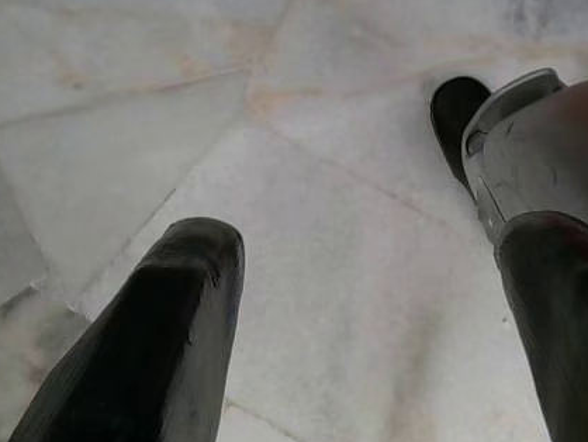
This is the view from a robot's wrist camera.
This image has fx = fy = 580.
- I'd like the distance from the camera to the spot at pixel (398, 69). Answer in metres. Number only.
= 0.590
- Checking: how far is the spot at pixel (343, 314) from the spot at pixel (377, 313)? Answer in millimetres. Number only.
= 38
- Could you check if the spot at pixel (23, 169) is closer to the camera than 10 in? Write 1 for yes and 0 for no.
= 0
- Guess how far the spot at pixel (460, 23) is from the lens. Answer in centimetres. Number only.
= 57.1
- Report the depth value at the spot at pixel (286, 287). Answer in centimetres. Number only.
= 65.5
